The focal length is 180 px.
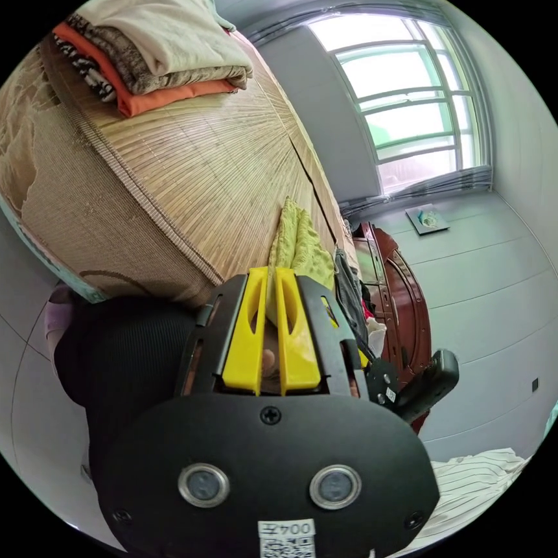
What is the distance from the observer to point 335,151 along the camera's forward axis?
2140mm

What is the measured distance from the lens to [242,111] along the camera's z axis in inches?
14.02

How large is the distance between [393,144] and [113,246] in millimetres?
3287

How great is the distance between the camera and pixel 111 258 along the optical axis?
0.15m

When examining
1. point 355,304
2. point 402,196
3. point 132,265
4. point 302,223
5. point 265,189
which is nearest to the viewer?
point 132,265

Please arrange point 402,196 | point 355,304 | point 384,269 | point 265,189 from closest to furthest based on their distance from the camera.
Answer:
point 265,189 < point 355,304 < point 384,269 < point 402,196

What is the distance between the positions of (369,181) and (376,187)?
18.6 cm

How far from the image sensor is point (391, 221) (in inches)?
100.40

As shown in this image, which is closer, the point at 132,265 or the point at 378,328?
the point at 132,265

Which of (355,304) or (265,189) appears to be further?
(355,304)

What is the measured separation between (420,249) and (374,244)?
2.203 ft

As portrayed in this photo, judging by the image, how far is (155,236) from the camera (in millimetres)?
154

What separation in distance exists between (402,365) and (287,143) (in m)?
1.74

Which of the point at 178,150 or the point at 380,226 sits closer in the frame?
the point at 178,150

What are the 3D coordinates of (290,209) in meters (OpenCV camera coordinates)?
(0.030, -0.173, 0.439)

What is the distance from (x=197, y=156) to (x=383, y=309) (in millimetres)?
1851

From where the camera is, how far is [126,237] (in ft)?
0.47

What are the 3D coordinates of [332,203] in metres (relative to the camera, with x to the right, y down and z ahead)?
(0.512, -0.716, 1.617)

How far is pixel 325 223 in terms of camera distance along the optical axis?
3.344 ft

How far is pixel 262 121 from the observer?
0.47 metres

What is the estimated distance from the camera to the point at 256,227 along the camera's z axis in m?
0.31

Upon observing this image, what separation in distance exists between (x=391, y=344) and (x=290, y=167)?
154.3 cm

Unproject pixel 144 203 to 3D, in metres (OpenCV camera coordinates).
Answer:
(-0.123, -0.068, 0.131)
